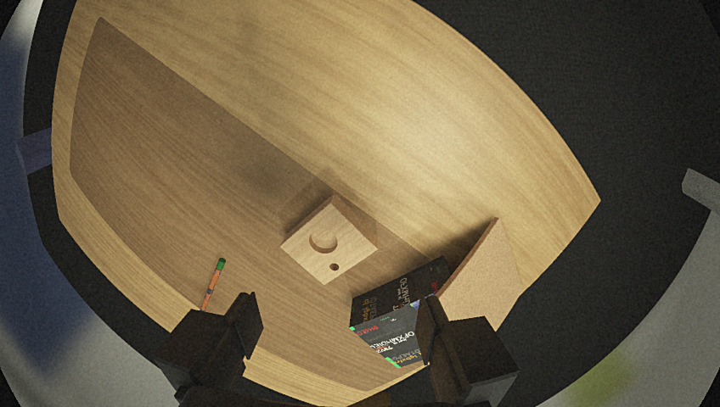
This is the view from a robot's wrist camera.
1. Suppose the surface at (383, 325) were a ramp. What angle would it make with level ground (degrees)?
0
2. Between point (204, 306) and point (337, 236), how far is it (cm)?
23.0
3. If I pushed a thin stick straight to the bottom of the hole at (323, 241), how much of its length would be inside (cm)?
0.8
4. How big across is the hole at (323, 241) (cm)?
2.3
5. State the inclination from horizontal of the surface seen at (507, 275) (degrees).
34
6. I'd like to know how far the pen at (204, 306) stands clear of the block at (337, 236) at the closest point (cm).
8.5
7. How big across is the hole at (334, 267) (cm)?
0.8
